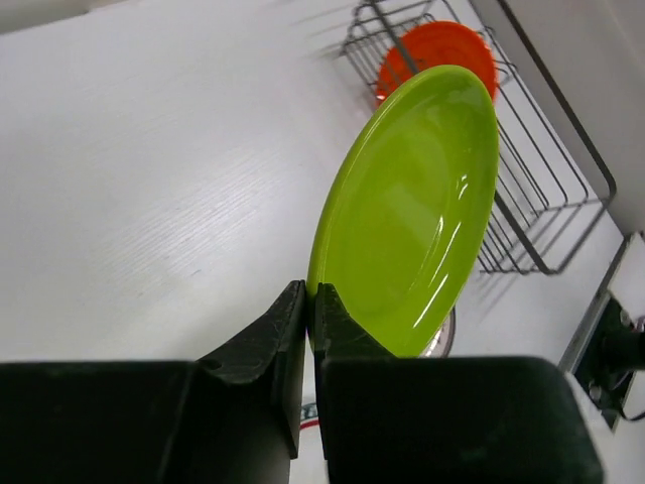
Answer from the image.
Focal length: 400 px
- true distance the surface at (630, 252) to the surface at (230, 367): 36 inches
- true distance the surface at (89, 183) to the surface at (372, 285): 12 inches
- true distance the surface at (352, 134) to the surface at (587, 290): 20 inches
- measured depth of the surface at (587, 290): 27 inches
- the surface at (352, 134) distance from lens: 20 inches
